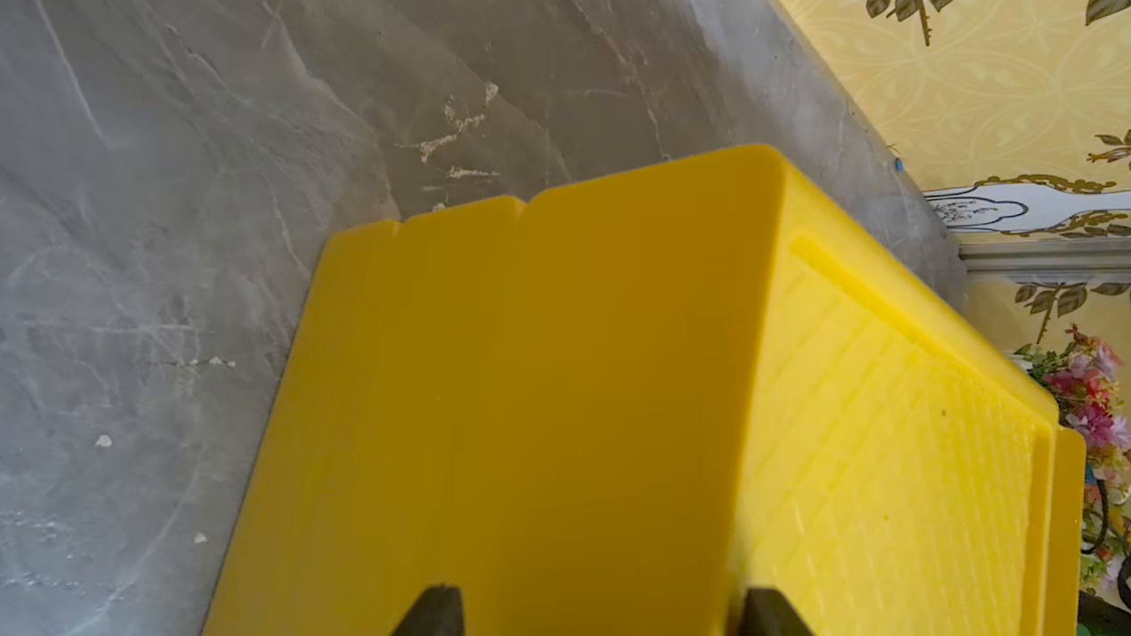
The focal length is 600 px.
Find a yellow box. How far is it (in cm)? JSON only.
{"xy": [628, 396], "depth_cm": 10.0}
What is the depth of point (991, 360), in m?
0.168
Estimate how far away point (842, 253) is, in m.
0.104
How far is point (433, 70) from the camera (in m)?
0.297
